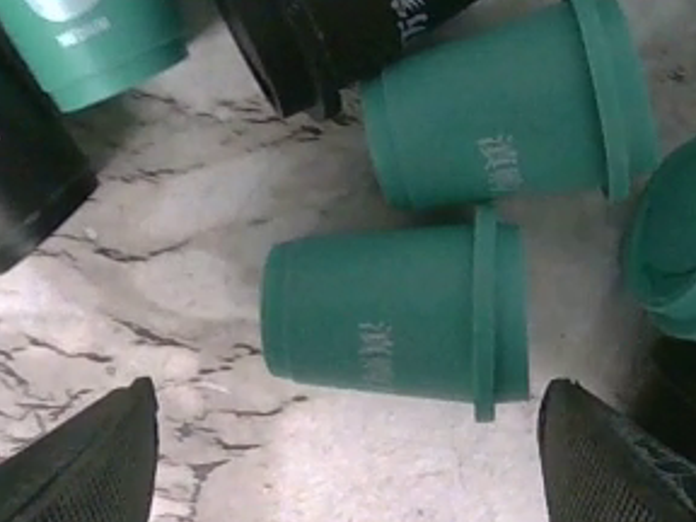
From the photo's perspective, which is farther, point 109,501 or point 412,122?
point 412,122

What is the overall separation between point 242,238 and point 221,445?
41 millimetres

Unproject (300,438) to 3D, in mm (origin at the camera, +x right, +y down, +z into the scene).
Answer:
(-9, 35, 183)

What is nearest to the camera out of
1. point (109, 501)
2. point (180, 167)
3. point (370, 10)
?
point (109, 501)

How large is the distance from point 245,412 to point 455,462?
0.042m

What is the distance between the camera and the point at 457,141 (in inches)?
5.88

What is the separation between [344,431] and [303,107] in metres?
0.066

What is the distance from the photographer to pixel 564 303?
7.09 inches

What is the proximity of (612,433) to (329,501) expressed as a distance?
82mm

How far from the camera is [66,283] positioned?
0.179 m

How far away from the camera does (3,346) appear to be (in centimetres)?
18.0

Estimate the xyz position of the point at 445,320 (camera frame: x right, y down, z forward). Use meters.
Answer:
(0.016, 0.009, 0.151)

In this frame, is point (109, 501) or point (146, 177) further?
point (146, 177)

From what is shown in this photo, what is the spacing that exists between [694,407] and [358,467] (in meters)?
0.065

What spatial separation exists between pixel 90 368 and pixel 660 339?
4.17 inches

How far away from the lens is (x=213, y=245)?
0.584 ft

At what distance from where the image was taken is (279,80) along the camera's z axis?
144mm

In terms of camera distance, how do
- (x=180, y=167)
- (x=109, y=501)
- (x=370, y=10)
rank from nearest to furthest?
1. (x=109, y=501)
2. (x=370, y=10)
3. (x=180, y=167)

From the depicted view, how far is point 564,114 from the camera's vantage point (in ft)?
0.475

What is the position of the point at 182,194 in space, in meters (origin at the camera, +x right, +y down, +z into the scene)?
(-0.031, -0.012, 0.177)

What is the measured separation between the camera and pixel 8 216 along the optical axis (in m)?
0.151

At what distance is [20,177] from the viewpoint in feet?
0.495

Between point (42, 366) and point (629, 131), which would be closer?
point (629, 131)
